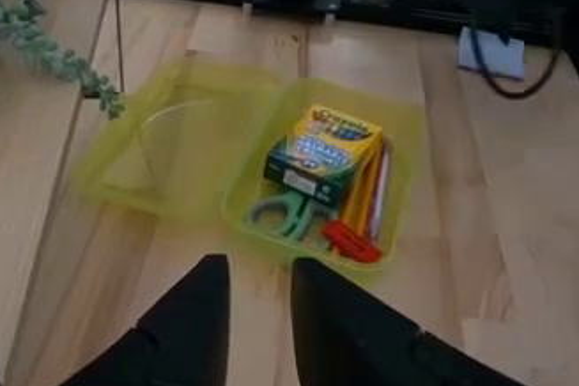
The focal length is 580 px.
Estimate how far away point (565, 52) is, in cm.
73.5
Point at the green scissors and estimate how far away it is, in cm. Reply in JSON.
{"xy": [293, 202], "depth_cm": 50.5}
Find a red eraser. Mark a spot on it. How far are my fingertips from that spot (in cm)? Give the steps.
Where the fingertips would meet: at (269, 289), depth ≈ 11.0 cm
Red eraser: at (356, 247), depth ≈ 47.1 cm
Ahead = object depth − fingertip depth = 47.1 − 11.0 = 36.1 cm
Right of the fingertips ≈ 10.5 cm
Down from the fingertips ≈ 2.8 cm
Straight-line distance = √(ahead² + right² + down²) = √(36.1² + 10.5² + 2.8²) = 37.7 cm
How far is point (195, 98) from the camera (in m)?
0.622
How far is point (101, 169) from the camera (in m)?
0.535
